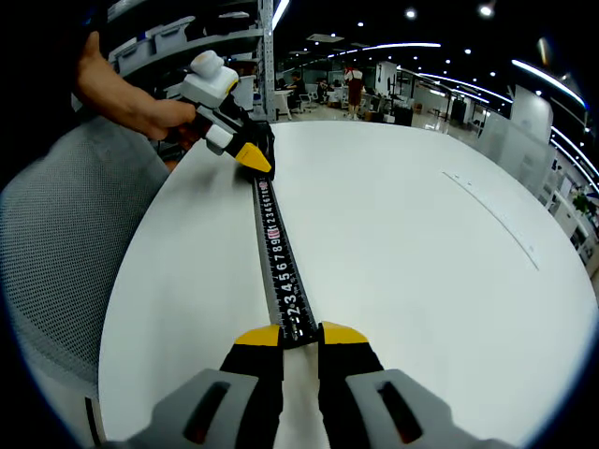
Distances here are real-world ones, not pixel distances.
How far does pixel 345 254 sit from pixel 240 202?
0.151 metres

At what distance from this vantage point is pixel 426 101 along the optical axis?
12.974 ft

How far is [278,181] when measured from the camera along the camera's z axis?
0.948 ft

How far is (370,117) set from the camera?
12.579ft

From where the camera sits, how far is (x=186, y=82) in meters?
0.175

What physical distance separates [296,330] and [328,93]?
594.2cm

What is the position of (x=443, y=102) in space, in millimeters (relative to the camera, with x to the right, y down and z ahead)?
(4054, -3741, 3723)

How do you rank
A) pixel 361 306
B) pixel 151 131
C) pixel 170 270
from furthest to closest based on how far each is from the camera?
pixel 151 131 > pixel 170 270 > pixel 361 306

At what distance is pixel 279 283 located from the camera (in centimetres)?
14.5

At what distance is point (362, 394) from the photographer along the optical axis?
0.150 ft

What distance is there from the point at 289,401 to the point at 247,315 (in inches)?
2.87

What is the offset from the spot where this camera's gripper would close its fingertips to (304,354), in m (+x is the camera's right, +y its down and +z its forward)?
(-0.003, 0.022, -0.010)

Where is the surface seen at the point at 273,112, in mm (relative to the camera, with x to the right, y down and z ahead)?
(-162, -656, 945)

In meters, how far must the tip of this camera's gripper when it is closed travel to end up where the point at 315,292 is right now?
0.033

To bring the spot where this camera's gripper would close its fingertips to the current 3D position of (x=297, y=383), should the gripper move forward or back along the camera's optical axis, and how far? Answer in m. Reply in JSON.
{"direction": "back", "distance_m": 0.024}

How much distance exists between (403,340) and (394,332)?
11 mm

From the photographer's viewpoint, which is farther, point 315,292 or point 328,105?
point 328,105

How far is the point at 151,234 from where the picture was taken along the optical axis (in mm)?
205

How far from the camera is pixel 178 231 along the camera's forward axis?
0.208 m

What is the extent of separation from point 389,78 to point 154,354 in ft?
19.760

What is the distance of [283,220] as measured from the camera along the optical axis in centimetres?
22.2

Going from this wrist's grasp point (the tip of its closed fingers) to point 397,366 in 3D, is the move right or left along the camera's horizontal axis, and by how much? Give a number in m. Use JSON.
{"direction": "right", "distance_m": 0.063}

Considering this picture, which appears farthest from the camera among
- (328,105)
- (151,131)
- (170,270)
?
(328,105)

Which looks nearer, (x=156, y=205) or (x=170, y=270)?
(x=170, y=270)

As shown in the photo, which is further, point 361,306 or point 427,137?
point 427,137

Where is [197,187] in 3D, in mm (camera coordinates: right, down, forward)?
(-171, -72, 285)

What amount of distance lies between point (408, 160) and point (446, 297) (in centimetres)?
33.5
